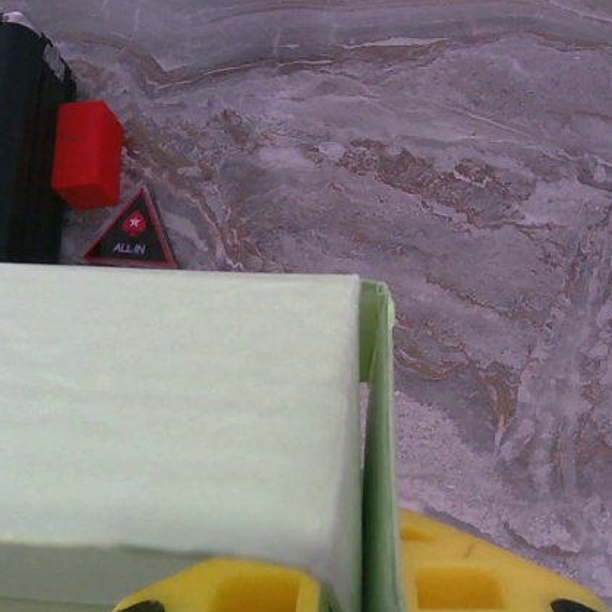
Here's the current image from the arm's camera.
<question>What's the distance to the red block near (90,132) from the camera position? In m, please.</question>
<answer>0.352 m</answer>
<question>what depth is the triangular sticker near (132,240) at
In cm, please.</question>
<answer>35.4 cm</answer>
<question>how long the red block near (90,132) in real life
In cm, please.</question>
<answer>6.8 cm</answer>
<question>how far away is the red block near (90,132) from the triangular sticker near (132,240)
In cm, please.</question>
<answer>7.2 cm</answer>
